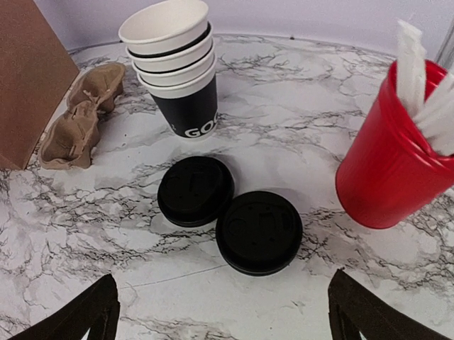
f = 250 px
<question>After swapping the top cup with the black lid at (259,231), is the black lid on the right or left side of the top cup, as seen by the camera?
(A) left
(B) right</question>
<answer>(A) left</answer>
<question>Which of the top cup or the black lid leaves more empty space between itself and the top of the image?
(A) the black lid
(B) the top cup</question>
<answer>(A) the black lid</answer>
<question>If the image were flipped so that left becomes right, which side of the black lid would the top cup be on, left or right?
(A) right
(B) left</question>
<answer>(A) right</answer>
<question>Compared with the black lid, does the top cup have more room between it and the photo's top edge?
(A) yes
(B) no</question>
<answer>(B) no</answer>
